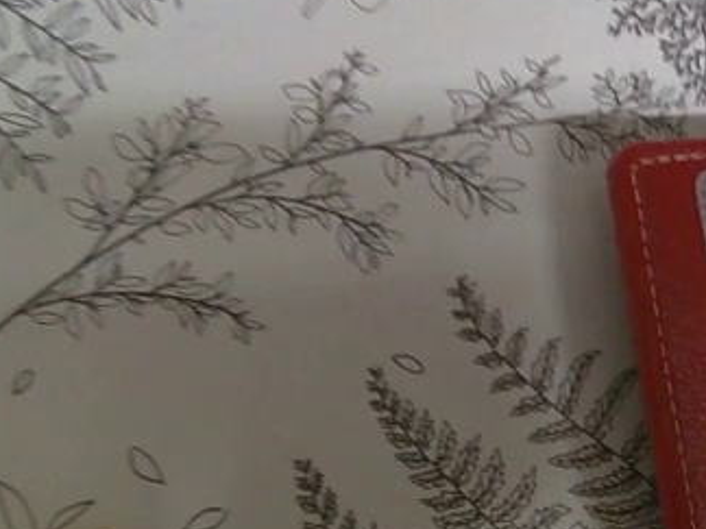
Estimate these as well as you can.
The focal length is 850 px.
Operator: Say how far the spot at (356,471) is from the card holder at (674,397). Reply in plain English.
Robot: I get 51 mm.
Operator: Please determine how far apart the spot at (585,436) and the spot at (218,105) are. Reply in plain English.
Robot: Roughly 79 mm.
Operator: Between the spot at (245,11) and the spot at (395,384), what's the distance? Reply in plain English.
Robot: Estimated: 64 mm.
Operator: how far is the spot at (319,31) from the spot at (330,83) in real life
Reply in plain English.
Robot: That's roughly 9 mm.
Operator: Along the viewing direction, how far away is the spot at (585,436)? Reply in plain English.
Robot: Maybe 136 mm.
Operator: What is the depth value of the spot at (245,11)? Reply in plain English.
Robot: About 138 mm from the camera.
